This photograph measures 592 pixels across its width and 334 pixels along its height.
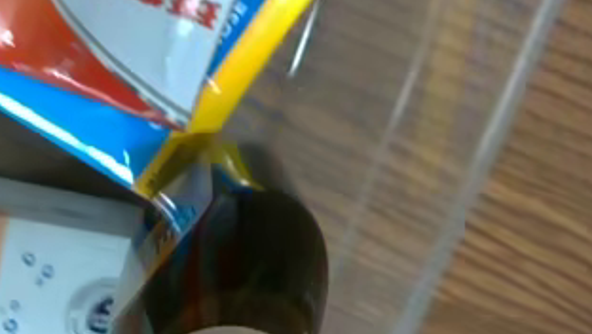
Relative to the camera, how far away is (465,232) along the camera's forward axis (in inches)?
10.46

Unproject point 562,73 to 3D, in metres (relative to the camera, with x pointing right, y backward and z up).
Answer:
(0.105, -0.259, 0.037)

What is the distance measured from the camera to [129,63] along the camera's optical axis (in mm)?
134

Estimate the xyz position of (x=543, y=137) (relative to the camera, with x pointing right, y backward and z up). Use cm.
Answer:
(10.0, -26.5, 1.2)

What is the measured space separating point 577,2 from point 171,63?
183mm

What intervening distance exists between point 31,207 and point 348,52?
0.398ft

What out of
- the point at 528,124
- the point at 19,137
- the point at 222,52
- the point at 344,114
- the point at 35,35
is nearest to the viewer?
the point at 35,35

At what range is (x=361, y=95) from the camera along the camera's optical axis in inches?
9.14

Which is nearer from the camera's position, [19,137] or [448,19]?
[19,137]

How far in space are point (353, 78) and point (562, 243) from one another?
0.423 ft

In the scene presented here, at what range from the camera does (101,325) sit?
0.585ft

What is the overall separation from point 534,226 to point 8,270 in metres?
0.213

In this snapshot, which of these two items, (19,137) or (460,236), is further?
(460,236)

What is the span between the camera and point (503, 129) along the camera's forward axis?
25.7cm

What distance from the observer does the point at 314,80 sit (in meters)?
0.224

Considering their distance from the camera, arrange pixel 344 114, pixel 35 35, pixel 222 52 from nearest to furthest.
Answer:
pixel 35 35, pixel 222 52, pixel 344 114

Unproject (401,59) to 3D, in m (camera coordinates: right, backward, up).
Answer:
(0.038, -0.233, 0.039)

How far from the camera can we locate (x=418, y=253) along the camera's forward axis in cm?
26.1

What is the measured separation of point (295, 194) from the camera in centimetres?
23.4

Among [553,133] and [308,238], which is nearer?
[308,238]

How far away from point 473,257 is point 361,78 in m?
0.096

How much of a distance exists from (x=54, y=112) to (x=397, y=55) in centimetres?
12.8

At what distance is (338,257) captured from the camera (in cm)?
24.9
